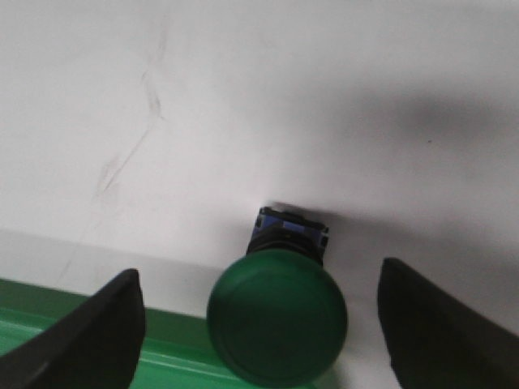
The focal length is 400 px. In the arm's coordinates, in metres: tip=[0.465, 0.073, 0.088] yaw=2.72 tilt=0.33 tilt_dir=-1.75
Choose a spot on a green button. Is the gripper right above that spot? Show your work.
Green button: pixel (278, 318)
Where the gripper would land: (267, 294)
Error right in the image ≈ 0.003 m
Error up in the image ≈ -0.004 m
Image right, in the arm's axes = (cos(yaw), sin(yaw)) = (cos(2.72), sin(2.72)) = (-0.912, 0.409)
Image up, in the arm's axes = (-sin(yaw), cos(yaw)) = (-0.409, -0.912)
Move = error right × image right + error up × image up = 0.003 × (-0.912, 0.409) + (-0.004) × (-0.409, -0.912) = (-0.001, 0.005) m
New position = tip + move = (0.465, 0.073) + (-0.001, 0.005) = (0.464, 0.078) m
Distance to move = √((-0.001)² + 0.005²) = 0.005 m
Lined up (within 0.02 m)? 0.005 < 0.02, so yes
